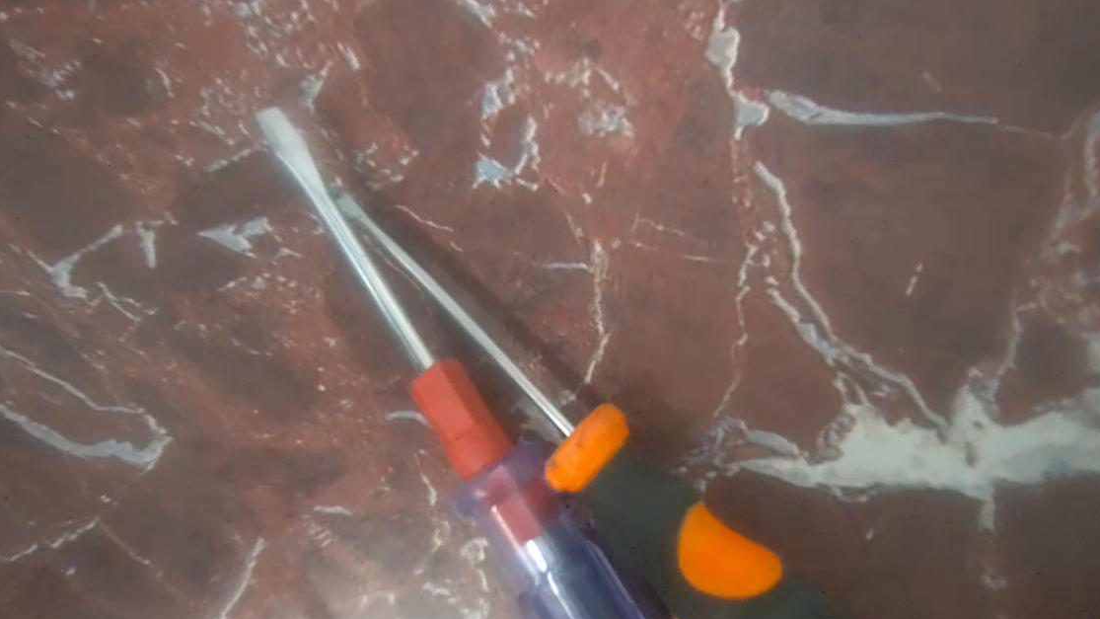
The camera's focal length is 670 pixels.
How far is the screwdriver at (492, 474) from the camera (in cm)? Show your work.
Real size ≈ 1.9 cm
Opposite edges: (455, 499), (538, 446)
Size in pixels = √((538 − 455)² + (499 − 446)²) = 98 px
Depth = focal length × real size ÷ size in pixels = 670 × 1.9 ÷ 98 = 13.0 cm
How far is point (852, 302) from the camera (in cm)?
13.9
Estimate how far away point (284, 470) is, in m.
0.151
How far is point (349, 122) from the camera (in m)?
0.150
